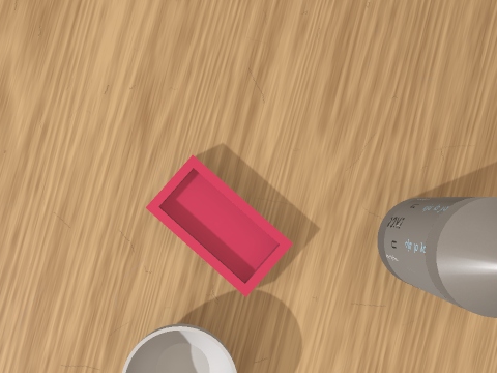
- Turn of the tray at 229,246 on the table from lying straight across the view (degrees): 41
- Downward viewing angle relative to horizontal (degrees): 86
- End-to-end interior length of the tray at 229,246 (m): 0.08
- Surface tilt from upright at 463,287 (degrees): 36
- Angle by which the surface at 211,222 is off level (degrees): 0
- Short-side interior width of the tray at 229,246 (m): 0.04
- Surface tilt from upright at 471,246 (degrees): 36
